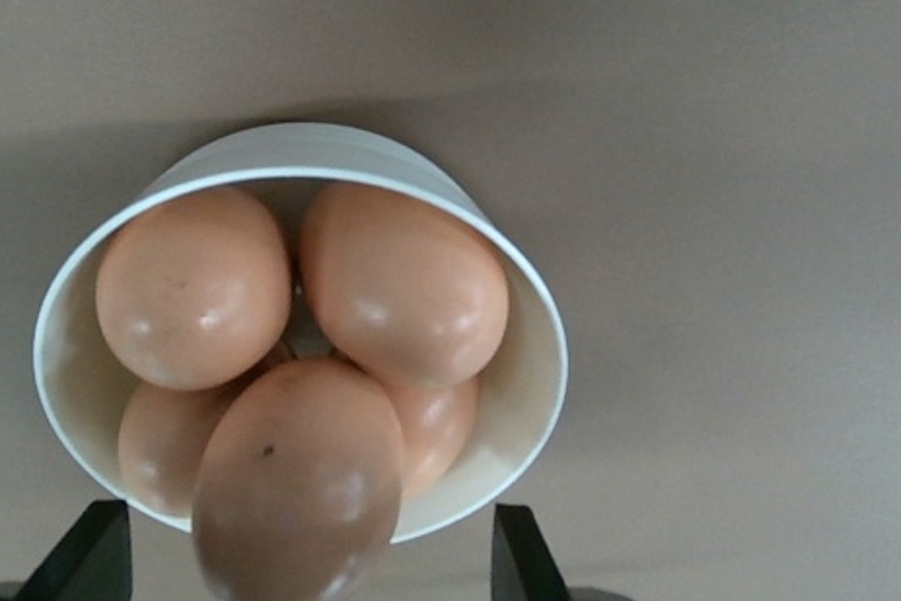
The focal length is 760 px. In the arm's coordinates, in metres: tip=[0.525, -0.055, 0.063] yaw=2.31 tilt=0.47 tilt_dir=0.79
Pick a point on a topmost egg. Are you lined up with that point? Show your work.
Topmost egg: pixel (296, 491)
Going straight down, the gripper lands at: (317, 531)
Gap right in the image ~ -0.003 m
Gap up in the image ~ 0.025 m
Image right, in the arm's axes = (cos(yaw), sin(yaw)) = (cos(2.31), sin(2.31)) = (-0.674, 0.739)
Image up, in the arm's axes = (-sin(yaw), cos(yaw)) = (-0.739, -0.674)
Move = gap right * image right + gap up * image up = -0.003 * (-0.674, 0.739) + 0.025 * (-0.739, -0.674) = (-0.016, -0.019) m
New position = tip + move = (0.525, -0.055) + (-0.016, -0.019) = (0.509, -0.074) m
Length of the move = sqrt((-0.016)**2 + (-0.019)**2) = 0.025 m
Lined up (within 0.02 m)? 0.025 >= 0.02, so no
